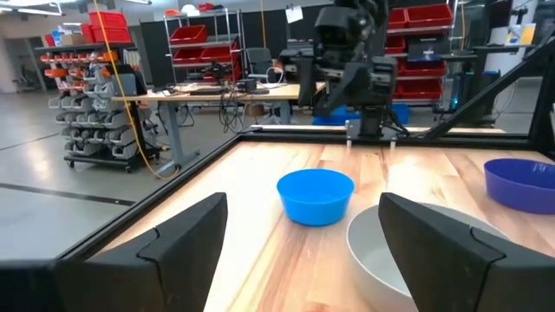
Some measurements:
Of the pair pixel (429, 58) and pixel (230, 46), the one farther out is pixel (230, 46).
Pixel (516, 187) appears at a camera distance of 0.41 m.
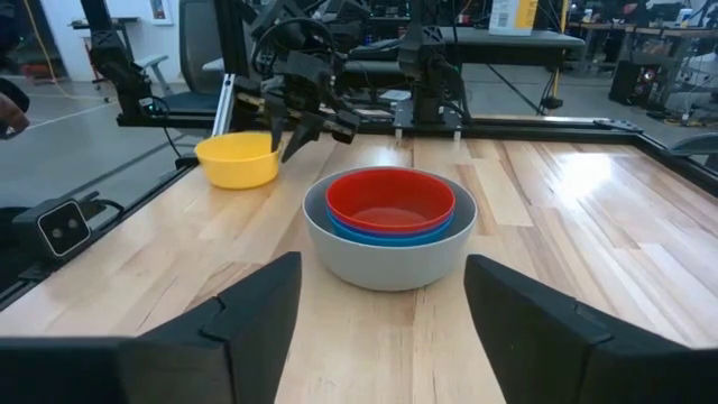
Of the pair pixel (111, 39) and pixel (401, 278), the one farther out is pixel (111, 39).
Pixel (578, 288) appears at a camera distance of 0.32 m.
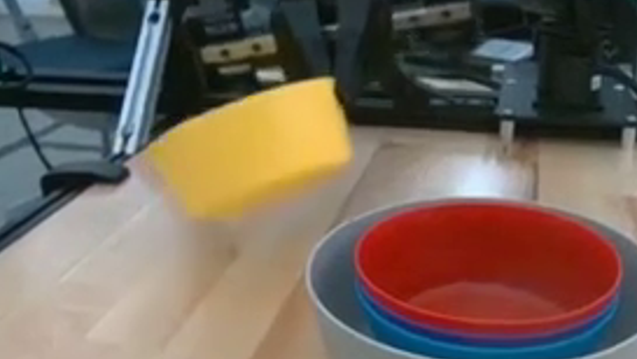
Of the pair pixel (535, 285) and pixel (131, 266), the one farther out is pixel (131, 266).
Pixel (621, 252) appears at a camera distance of 0.34 m.
